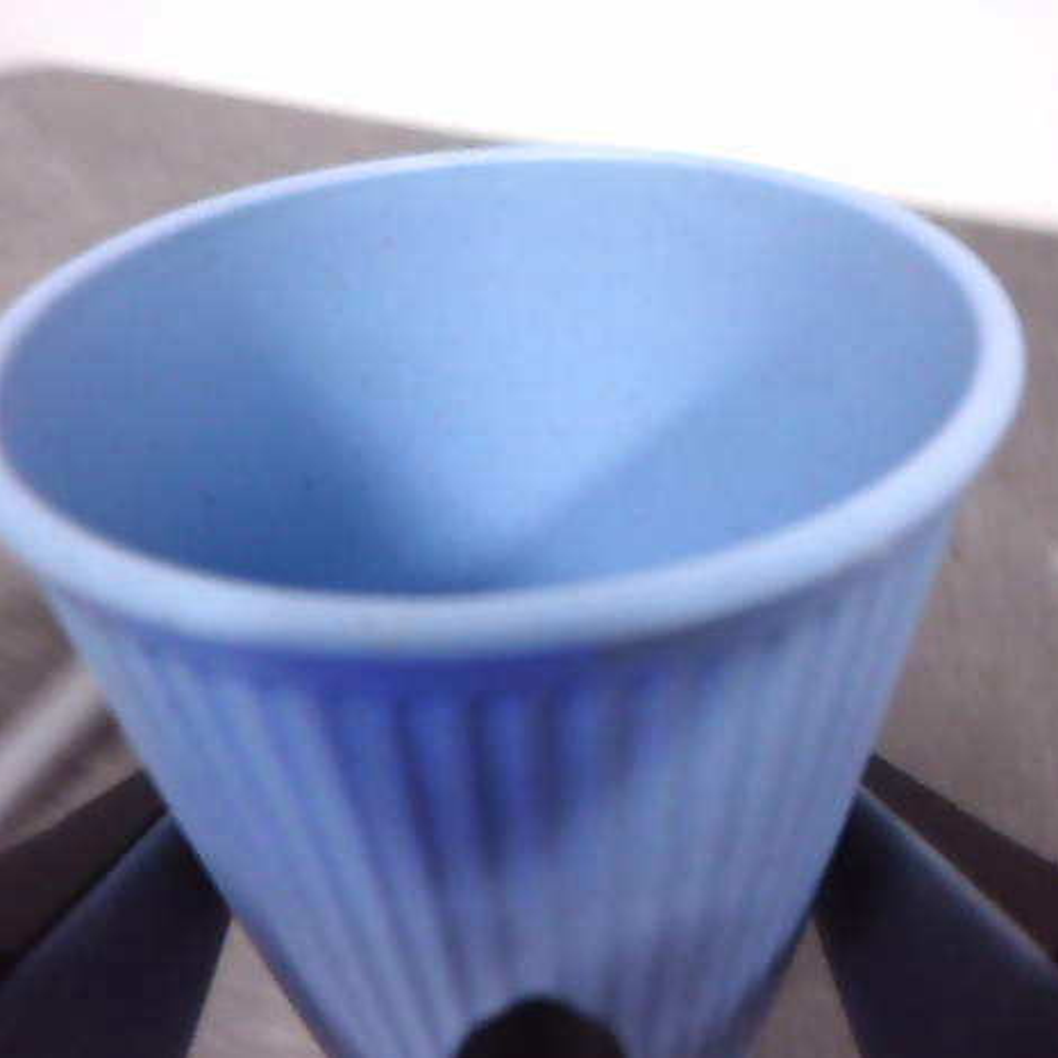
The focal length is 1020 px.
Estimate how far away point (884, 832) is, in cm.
10.1
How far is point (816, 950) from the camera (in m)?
0.30
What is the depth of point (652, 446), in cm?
11.6
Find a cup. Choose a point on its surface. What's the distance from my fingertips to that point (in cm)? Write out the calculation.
Where the fingertips would meet: at (523, 739), depth ≈ 13.4 cm
Cup: at (507, 752), depth ≈ 5.8 cm
Forward = object depth - fingertip depth = 5.8 - 13.4 = -7.6 cm
Right of the fingertips ≈ -0.1 cm
Down from the fingertips ≈ -1.4 cm
Total distance = √(forward² + right² + down²) = √((-7.6)² + (-0.1)² + (-1.4)²) = 7.7 cm
